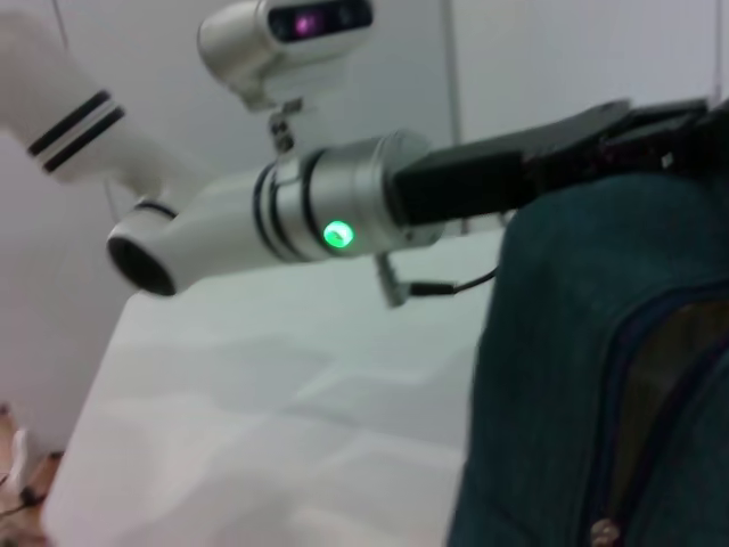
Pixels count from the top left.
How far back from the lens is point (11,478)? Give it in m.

Looks like 1.545 m.

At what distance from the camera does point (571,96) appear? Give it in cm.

Estimated at 82.2 cm.

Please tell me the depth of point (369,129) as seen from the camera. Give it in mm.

Looks like 1157 mm.

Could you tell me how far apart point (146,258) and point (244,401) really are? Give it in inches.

5.1 in

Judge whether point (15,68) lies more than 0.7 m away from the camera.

no

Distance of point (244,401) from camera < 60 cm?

yes

